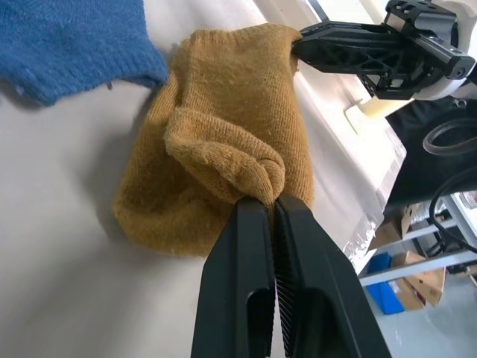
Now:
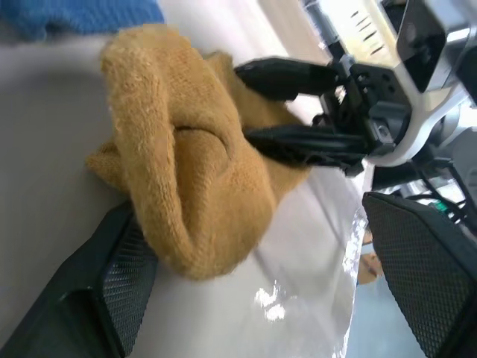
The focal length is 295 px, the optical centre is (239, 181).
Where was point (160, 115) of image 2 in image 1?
moved
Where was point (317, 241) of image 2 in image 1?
hidden
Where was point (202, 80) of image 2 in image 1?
moved
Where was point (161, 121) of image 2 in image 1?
moved
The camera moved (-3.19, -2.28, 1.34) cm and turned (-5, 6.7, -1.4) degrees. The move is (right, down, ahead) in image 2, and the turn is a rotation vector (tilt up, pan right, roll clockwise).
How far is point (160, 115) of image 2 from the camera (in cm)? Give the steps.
Same point in image 1: it moved, so can't triangulate
Estimated depth ≈ 6.2 cm
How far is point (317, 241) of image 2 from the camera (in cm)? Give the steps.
Same point in image 1: hidden, so can't triangulate
Estimated depth ≈ 19.1 cm
